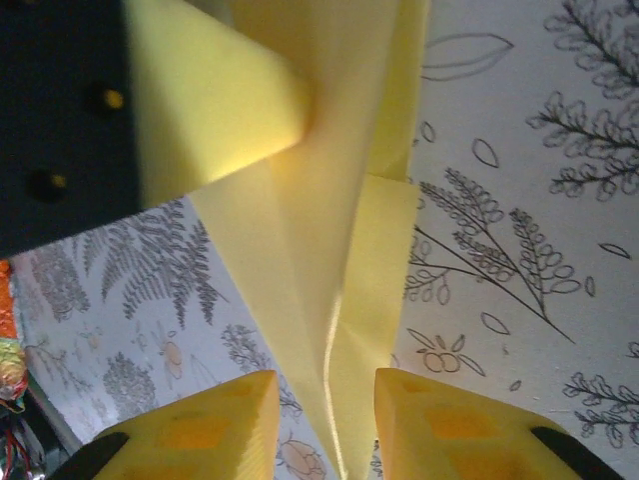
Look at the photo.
how far past the spot at <518, 87> is the spot at <413, 292>, depth-wise
Report lengths in millimetres. No need to be exact.

22 millimeters

At what distance from the camera does the spot at <27, 373> appear?
A) 291 millimeters B) 622 millimeters C) 199 millimeters D) 425 millimeters

A)

I need to know: is the spot at <221, 327> over 300 millimeters from the camera?
A) No B) Yes

A)

What's the distance from my viewpoint to the spot at <17, 332>?
A) 137 millimeters B) 68 millimeters C) 276 millimeters D) 556 millimeters

C)

How far is the spot at <364, 371> from where the picture was taken?
A) 65 millimeters B) 106 millimeters C) 171 millimeters

B)

what is distance between the spot at <27, 373> and the spot at <518, 87>
A) 188 millimeters B) 363 millimeters

B)

please estimate depth for the spot at <129, 259>
A) 83 millimeters B) 174 millimeters C) 252 millimeters D) 120 millimeters

B)

If I drew a straight line from the spot at <364, 371> to the spot at <17, 332>, how long would it be?
A) 579 millimeters B) 288 millimeters C) 1167 millimeters D) 143 millimeters

B)

